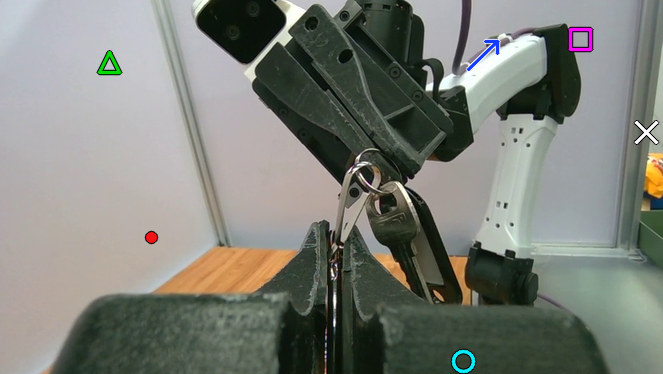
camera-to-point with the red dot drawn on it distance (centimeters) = 85
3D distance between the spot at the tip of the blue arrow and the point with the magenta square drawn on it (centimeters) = 32
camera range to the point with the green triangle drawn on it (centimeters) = 77
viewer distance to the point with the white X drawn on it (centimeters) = 62
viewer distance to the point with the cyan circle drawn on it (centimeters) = 3
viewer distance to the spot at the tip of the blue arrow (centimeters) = 43
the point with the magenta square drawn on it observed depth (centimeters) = 62
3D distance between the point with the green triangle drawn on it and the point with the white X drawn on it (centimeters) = 110
